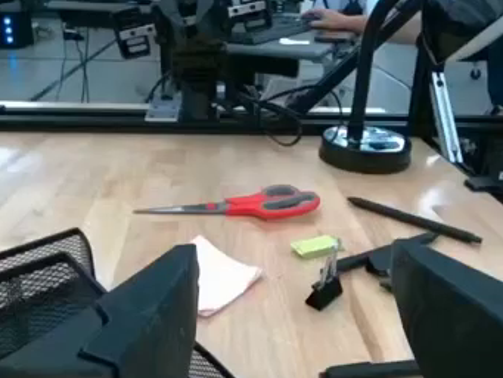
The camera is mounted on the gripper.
**Quick one: tapping the black pen @ (422, 222) to move it nearer the red-handled scissors @ (281, 203). right or left side, as seen in the image?**
right

**If someone at the camera is told to take the rightmost of the two, which do they pick, the black pen @ (422, 222) or the red-handled scissors @ (281, 203)?**
the black pen

